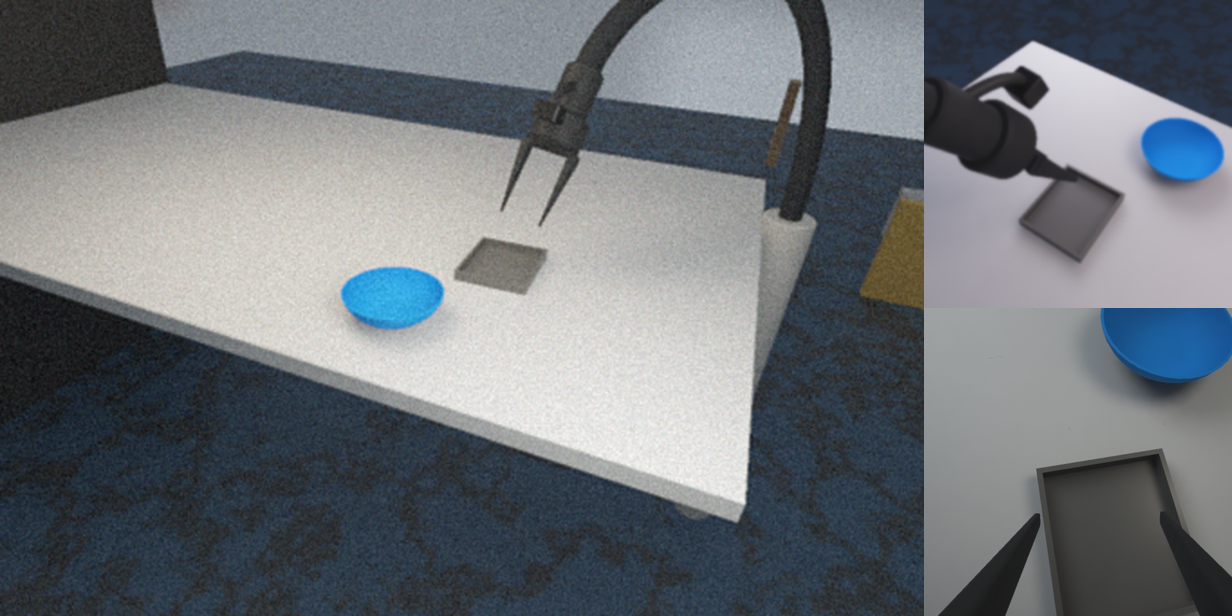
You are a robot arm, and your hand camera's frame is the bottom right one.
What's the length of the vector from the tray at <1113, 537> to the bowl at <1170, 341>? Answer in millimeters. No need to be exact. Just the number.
228

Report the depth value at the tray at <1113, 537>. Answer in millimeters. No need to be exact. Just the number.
219

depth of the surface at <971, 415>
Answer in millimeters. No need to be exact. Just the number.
259

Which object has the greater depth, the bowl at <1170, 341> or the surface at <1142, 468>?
bowl at <1170, 341>

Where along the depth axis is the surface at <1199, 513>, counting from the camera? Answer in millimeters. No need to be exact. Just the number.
231

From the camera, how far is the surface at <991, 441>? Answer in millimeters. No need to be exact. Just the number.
250

